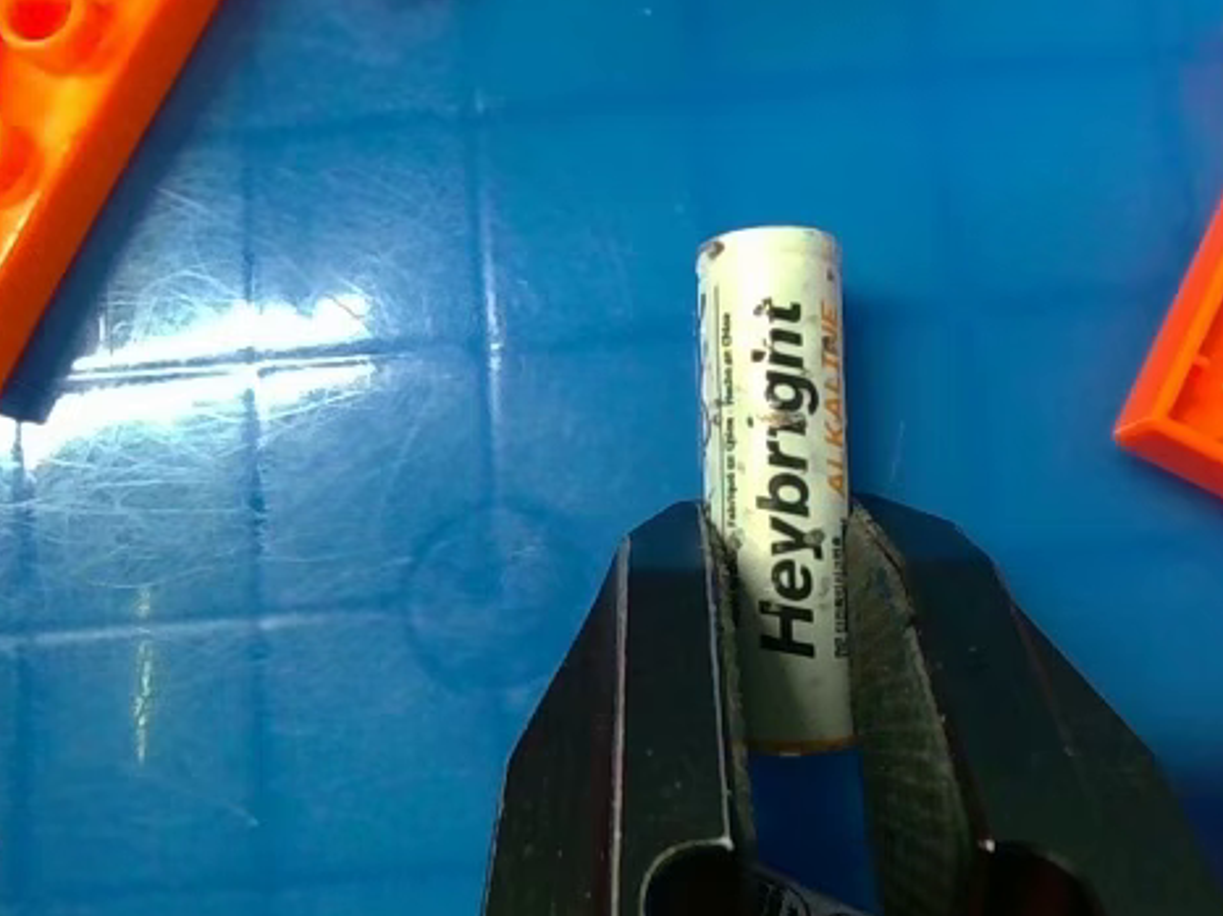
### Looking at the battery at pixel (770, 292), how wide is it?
1.3cm

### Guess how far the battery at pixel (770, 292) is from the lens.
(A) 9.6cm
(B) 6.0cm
A

